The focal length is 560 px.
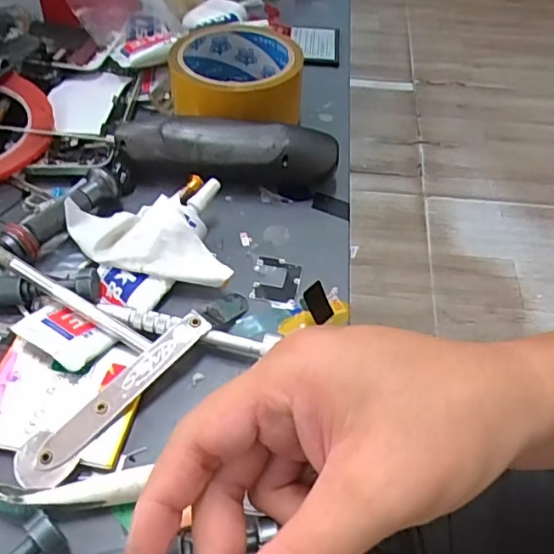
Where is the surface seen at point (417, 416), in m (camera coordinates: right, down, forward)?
(0.047, 0.046, 0.185)

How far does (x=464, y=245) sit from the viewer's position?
1402mm

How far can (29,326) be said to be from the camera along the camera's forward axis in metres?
0.281

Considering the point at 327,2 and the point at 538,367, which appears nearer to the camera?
the point at 538,367

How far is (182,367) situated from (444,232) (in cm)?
124.5

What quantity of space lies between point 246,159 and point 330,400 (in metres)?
0.211

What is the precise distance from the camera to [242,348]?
0.284 m

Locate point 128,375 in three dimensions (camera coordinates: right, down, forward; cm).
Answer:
(-7.1, 4.7, 26.6)

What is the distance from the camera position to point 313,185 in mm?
373

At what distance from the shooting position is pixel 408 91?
209.4 centimetres

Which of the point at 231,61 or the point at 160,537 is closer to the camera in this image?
the point at 160,537

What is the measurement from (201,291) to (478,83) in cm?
198.6

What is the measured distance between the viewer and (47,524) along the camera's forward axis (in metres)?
0.217

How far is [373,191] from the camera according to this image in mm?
1568

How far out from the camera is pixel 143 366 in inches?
10.63

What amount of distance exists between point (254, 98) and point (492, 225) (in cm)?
120.3

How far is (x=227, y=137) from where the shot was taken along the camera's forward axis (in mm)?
360

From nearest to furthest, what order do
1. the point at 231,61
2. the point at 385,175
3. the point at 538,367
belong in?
the point at 538,367
the point at 231,61
the point at 385,175

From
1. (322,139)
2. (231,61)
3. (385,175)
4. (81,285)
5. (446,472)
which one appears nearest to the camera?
(446,472)

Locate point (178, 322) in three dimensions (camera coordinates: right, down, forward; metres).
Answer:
(-0.051, 0.023, 0.286)

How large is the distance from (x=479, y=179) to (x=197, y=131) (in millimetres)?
1367

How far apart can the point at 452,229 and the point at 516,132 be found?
1.744ft
